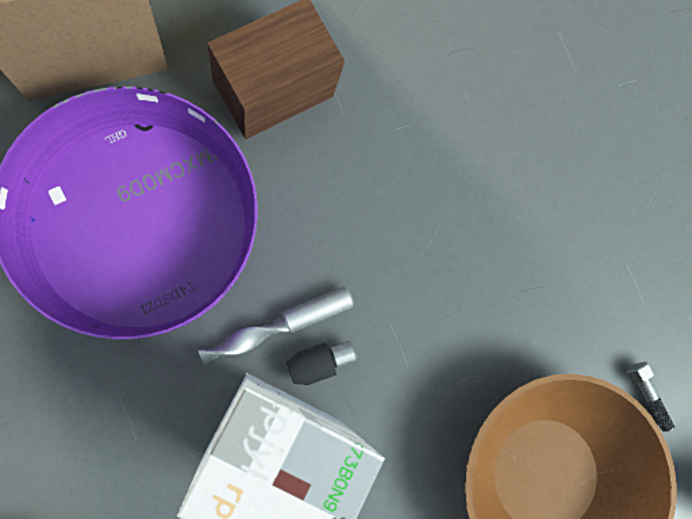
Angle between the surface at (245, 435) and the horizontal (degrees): 0
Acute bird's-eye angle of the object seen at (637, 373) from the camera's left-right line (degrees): 64
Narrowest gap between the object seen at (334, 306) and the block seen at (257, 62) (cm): 10
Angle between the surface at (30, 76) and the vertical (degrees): 0
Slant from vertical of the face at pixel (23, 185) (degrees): 11
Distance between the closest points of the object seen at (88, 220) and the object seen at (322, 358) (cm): 5
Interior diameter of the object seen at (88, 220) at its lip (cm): 12
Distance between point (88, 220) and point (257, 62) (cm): 12
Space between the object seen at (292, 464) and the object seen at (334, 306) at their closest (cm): 1
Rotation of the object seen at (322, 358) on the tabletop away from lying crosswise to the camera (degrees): 19
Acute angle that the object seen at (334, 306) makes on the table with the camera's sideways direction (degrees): 23
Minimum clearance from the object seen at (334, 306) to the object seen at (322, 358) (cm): 1
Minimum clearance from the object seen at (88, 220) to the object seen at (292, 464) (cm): 4
